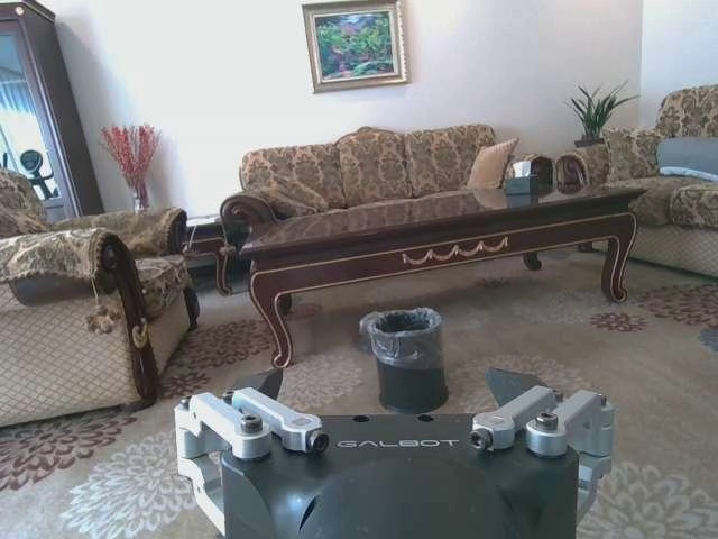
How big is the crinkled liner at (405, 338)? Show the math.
Physical span: about 21.1 cm
Edges: (371, 340), (440, 338)
Span in the image = sqrt((440 - 371)^2 + (340 - 338)^2) = 69 px
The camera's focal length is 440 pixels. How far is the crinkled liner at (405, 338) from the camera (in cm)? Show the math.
Depth = focal length * physical span / span in the image = 440 * 21.1 / 69 = 134.6 cm
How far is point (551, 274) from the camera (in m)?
2.547
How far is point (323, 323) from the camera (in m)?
2.245
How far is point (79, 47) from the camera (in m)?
3.233
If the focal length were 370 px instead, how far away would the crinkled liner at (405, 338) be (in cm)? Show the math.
Depth = focal length * physical span / span in the image = 370 * 21.1 / 69 = 113.1 cm
